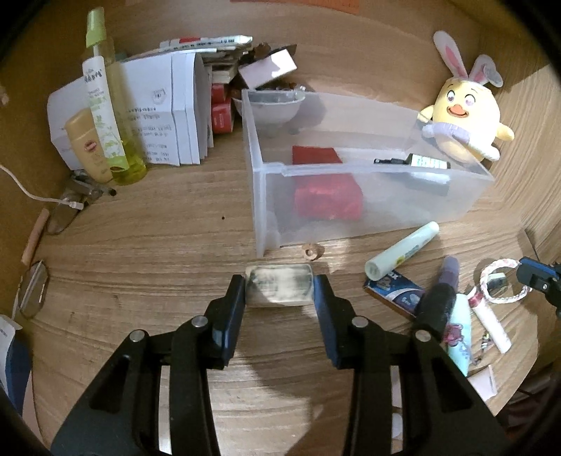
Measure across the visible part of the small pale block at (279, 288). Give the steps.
Actual size ≈ 2.6 cm
Endpoints: (279, 264), (280, 307)
Size in the image = √((280 − 279)² + (307 − 264)²) = 43 px
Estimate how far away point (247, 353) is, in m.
0.113
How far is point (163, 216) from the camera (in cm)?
17.9
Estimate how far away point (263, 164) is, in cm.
10.3
